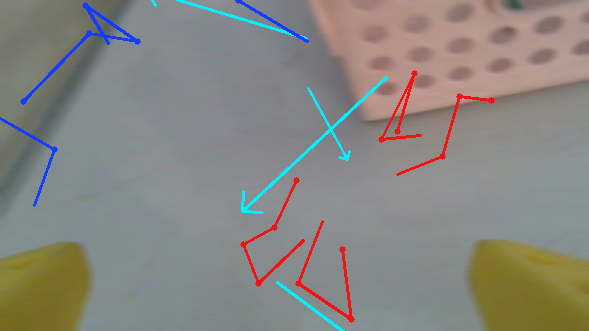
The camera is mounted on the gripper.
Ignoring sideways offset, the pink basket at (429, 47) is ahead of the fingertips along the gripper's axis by 73 millimeters.
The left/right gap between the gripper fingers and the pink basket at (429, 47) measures 57 millimeters to the right.
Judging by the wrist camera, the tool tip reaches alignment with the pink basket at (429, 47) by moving up.
